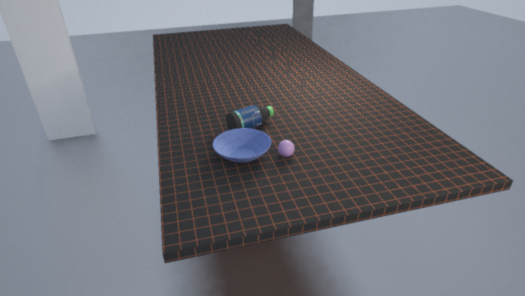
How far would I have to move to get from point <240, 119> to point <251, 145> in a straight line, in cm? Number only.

9

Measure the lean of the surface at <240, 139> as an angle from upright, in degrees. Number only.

49

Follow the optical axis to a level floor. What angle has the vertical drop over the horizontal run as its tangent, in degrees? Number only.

32

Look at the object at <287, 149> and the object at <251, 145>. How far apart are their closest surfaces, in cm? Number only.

2

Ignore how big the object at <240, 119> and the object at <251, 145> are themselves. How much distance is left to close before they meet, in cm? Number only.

2

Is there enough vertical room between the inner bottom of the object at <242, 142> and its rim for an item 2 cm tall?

Yep

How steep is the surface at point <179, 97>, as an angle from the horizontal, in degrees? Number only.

0

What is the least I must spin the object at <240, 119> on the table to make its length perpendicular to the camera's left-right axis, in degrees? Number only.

55

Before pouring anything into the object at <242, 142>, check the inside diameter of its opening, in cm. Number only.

15

